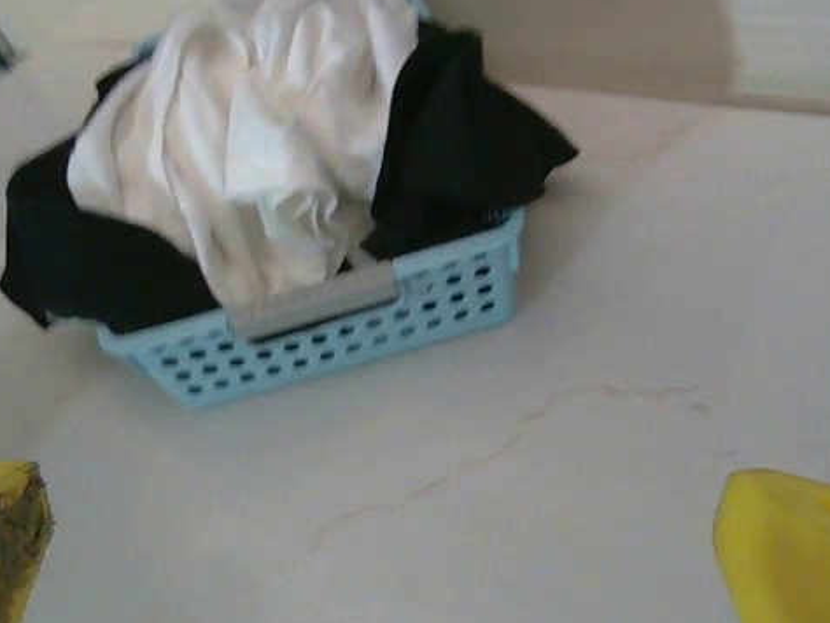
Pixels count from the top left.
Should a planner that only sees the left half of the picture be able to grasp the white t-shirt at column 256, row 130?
Yes.
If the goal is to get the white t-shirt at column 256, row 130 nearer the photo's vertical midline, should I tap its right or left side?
Left.
